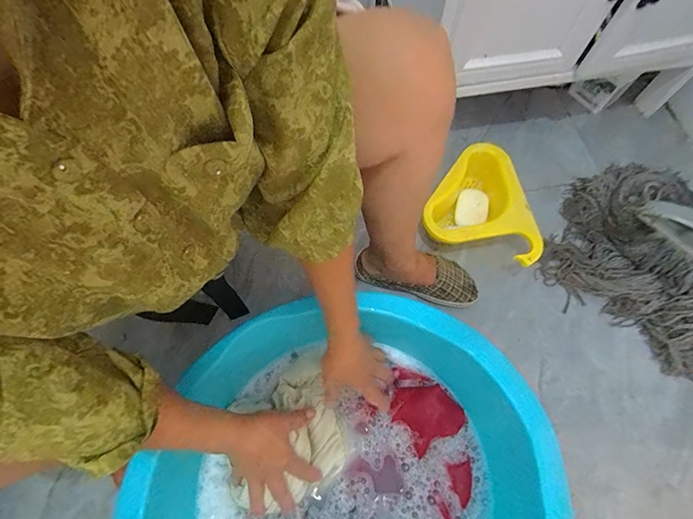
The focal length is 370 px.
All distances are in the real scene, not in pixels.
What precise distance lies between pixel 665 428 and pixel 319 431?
579 millimetres

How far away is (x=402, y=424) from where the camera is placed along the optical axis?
0.52 meters

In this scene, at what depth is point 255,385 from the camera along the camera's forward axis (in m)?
0.53

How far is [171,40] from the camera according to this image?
0.16m

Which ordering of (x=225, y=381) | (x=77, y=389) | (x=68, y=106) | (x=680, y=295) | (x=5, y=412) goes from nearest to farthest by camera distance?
(x=68, y=106)
(x=5, y=412)
(x=77, y=389)
(x=225, y=381)
(x=680, y=295)

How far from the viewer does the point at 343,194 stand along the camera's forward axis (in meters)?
0.31

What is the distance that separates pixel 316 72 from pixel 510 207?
1.704 feet

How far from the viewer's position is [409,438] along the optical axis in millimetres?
512

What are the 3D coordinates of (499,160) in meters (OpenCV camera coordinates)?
(0.296, -0.191, 0.704)

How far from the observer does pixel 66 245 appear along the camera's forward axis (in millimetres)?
195

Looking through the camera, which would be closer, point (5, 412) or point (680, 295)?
point (5, 412)

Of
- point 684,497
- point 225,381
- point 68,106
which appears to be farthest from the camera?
point 684,497

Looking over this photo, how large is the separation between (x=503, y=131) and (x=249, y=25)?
0.77m

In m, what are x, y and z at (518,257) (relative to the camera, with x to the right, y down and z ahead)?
(0.296, -0.003, 0.624)

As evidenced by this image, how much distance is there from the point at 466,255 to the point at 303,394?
0.42 m

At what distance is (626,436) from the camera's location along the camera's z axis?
1.929 ft

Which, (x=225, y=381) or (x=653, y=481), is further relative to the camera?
(x=653, y=481)

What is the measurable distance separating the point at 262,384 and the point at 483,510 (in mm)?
345

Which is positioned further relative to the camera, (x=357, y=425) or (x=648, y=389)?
(x=648, y=389)

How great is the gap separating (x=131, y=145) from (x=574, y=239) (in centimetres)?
78.4

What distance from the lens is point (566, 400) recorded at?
24.03 inches

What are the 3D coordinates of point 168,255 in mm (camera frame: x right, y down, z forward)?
(-126, -2, 260)

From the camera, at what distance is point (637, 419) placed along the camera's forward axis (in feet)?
1.97
